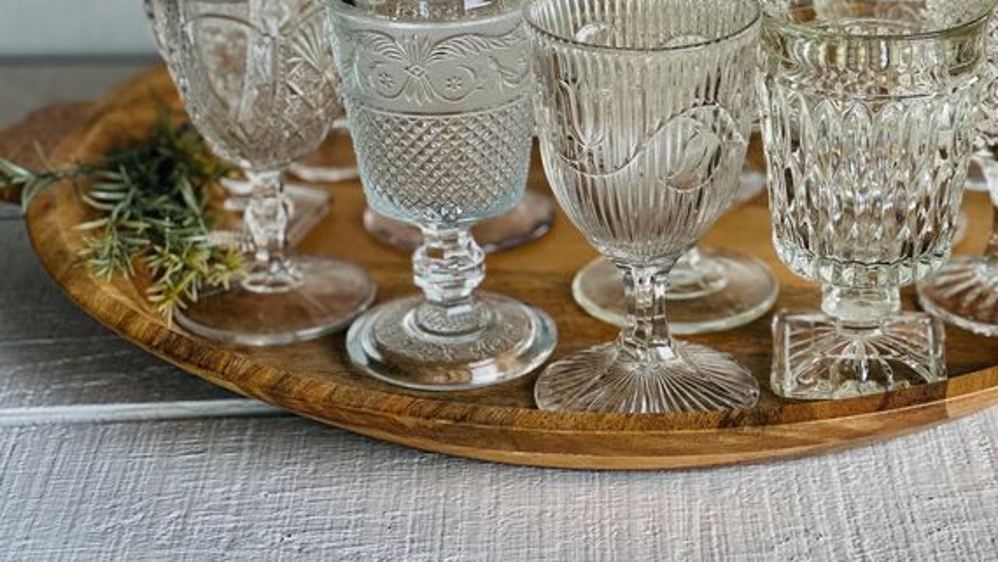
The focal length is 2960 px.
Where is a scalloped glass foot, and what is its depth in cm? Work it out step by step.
Location: (646, 382)
Endpoints: (533, 389), (755, 380)
Size in pixels = sqrt((755 - 533)^2 + (389 - 380)^2) = 222 px
Real size: about 7.4 cm
Distance = focal length * real size / size in pixels = 2960 * 7.4 / 222 = 98.7 cm
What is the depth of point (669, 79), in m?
0.93
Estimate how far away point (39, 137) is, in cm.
116.1
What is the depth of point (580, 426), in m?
0.94
